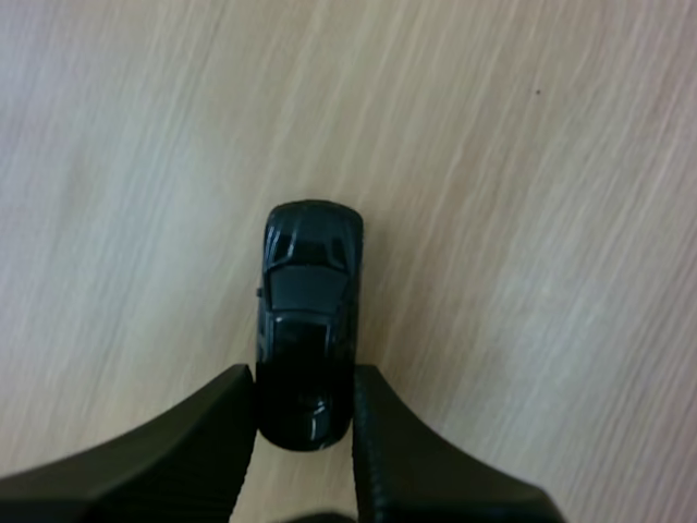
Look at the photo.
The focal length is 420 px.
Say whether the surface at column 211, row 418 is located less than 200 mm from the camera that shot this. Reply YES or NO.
YES

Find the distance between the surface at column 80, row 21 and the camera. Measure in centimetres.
about 13.2 cm

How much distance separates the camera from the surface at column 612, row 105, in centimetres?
about 12.3 cm

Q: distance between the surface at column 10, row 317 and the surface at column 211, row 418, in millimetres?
about 101 mm

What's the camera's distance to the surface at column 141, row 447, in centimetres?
about 6.9 cm

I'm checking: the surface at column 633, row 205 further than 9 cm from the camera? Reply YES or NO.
YES

